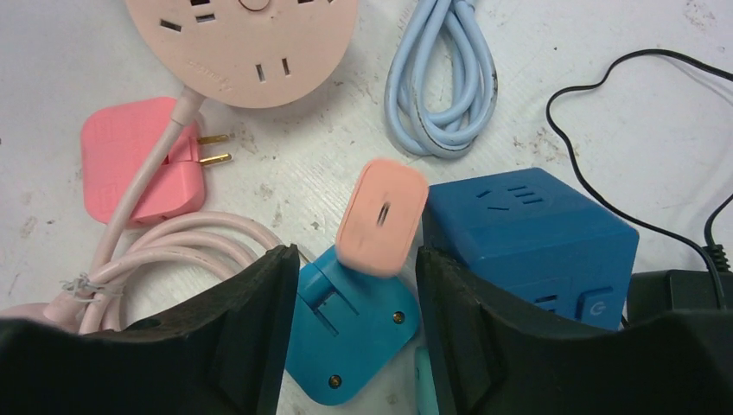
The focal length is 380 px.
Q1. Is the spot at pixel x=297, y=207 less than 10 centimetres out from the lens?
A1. Nope.

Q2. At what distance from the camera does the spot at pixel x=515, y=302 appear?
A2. 8.7 centimetres.

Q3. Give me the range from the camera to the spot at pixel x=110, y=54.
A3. 22.6 centimetres.

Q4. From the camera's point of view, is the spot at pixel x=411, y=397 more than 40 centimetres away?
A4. Nope.

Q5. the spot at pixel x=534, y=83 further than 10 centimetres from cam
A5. Yep.

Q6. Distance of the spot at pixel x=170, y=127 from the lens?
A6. 18.3 centimetres.

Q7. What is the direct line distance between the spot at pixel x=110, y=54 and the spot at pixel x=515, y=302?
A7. 26.1 centimetres.

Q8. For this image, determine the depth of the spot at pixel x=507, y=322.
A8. 7.0 centimetres.

